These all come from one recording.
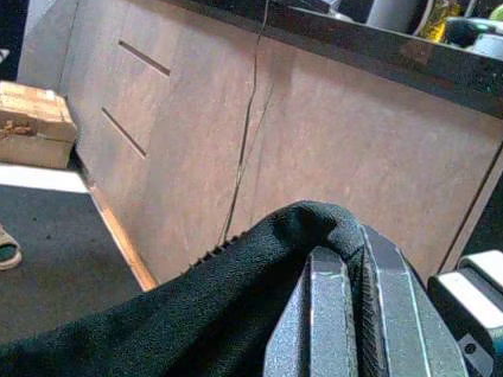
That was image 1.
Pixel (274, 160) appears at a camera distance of 92.7cm.
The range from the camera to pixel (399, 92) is 70.0cm.
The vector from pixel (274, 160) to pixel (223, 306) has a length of 83.1cm.
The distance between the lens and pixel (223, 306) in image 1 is 10.1cm.
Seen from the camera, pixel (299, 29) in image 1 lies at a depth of 90.7cm.
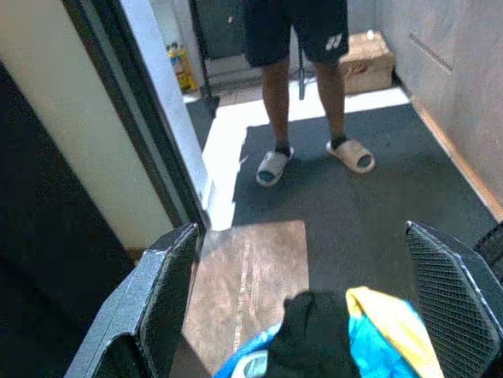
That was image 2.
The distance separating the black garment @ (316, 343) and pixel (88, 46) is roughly 78.3cm.
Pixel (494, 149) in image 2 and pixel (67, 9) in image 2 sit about 120.2cm from each other.
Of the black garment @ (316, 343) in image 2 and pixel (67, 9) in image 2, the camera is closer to the black garment @ (316, 343) in image 2.
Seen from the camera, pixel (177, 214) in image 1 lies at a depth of 120.9cm.
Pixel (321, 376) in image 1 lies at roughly 6.5cm from the camera.
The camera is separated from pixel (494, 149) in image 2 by 105.0cm.
